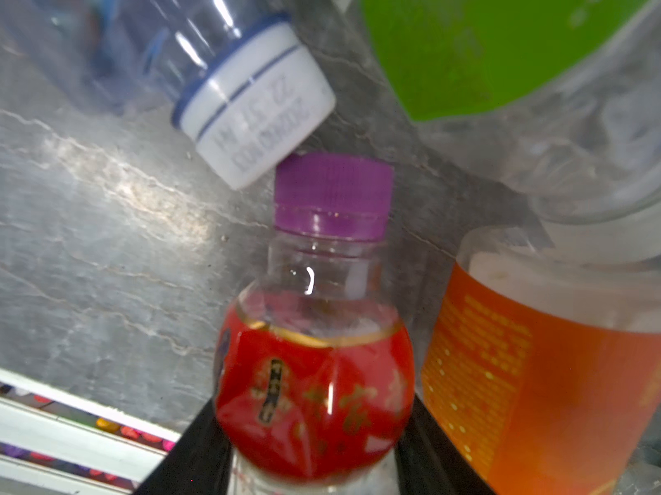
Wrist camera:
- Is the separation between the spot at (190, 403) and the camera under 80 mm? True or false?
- False
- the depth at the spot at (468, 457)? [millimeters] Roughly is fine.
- 105 mm
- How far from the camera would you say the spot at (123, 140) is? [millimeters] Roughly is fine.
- 82 mm
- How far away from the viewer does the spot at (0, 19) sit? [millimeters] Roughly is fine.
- 67 mm
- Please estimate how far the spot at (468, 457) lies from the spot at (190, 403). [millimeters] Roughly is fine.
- 111 mm
